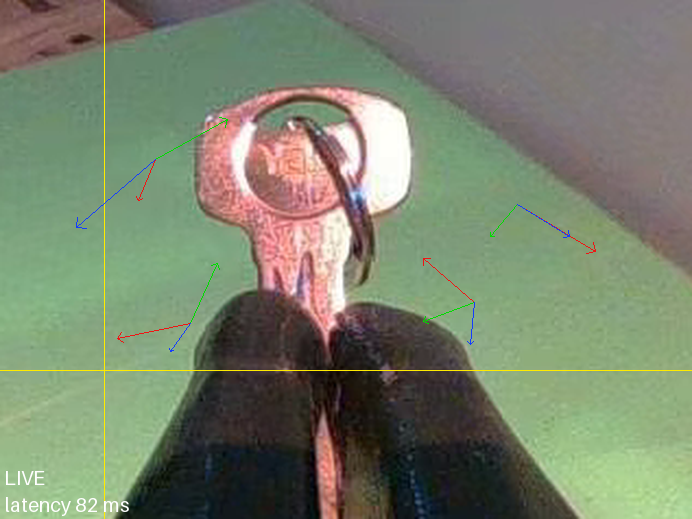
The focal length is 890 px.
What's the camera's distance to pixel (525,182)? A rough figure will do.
18 inches.

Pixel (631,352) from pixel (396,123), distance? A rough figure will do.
11 inches.

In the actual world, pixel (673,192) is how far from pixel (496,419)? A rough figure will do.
15 inches.

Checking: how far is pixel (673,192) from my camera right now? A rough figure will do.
17 inches.

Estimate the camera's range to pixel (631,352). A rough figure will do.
15 inches.

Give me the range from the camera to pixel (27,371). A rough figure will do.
14 inches.

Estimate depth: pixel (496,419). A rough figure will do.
3 inches.

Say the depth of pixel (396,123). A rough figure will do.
5 inches.

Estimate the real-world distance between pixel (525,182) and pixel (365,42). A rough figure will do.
6 inches.

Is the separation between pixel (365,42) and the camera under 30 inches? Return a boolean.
True

